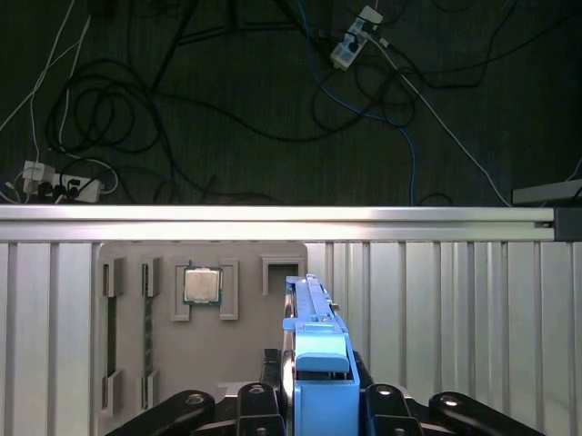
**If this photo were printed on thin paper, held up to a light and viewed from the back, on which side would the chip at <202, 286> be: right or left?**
right

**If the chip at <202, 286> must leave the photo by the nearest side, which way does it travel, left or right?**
left

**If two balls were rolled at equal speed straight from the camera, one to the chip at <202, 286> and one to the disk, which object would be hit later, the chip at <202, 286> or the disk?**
the chip

